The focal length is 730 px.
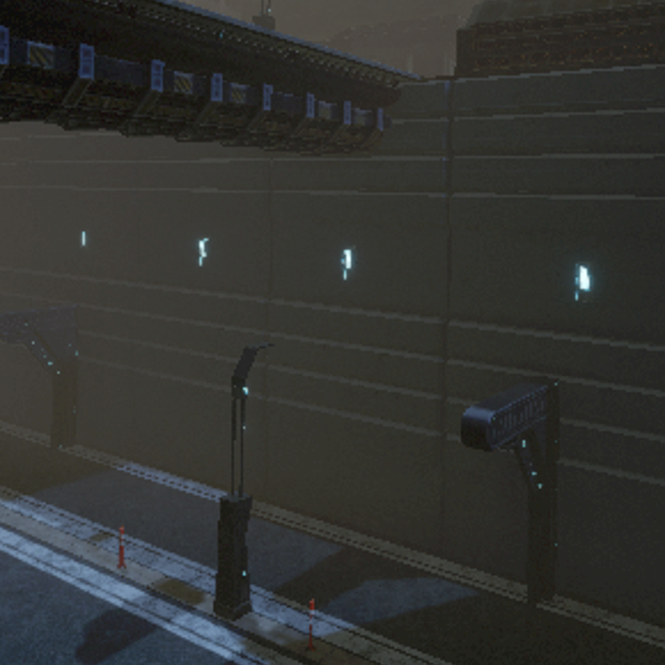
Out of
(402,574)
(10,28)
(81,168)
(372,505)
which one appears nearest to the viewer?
(10,28)

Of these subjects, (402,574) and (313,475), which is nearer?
(402,574)

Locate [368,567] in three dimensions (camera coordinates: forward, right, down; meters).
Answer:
(18.99, 1.01, 5.50)

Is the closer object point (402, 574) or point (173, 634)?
point (173, 634)

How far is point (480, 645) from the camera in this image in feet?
51.5

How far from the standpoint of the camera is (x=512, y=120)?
1626 centimetres

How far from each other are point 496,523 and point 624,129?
32.3 ft

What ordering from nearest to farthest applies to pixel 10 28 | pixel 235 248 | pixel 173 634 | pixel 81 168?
pixel 10 28
pixel 173 634
pixel 235 248
pixel 81 168

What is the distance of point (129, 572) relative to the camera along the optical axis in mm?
19199

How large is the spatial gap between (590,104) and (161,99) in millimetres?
8965

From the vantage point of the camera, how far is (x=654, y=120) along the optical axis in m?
14.2

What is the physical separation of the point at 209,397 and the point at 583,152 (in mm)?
13761

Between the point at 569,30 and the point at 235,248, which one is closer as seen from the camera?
the point at 569,30

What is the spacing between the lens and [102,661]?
15.9 metres

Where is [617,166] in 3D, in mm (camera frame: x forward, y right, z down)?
(14882, 6201, -3612)

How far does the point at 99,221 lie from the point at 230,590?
48.5ft

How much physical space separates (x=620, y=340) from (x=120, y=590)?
12.5m

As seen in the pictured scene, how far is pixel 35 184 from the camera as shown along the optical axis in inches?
1140

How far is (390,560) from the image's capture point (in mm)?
19279

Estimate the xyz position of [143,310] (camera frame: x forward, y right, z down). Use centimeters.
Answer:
(2574, -612, -96)

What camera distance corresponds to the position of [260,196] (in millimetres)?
21567

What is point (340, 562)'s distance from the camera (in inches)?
758

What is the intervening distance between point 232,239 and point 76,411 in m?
9.67
